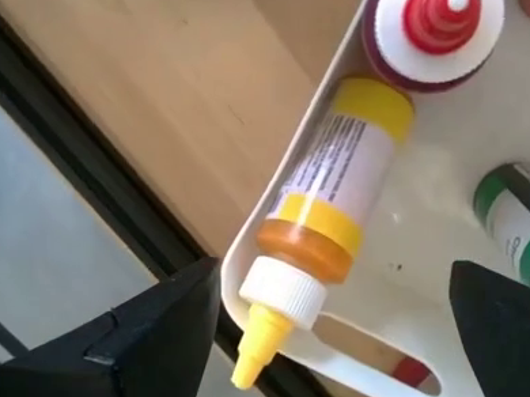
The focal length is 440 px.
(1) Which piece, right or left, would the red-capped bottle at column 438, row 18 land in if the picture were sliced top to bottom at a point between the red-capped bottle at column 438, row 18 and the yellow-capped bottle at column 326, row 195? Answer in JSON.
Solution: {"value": "right"}
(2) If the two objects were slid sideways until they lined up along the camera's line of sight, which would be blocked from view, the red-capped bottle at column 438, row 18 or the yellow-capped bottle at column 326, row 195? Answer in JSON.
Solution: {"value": "the yellow-capped bottle"}
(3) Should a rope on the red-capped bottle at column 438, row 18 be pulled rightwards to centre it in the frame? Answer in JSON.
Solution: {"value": "no"}
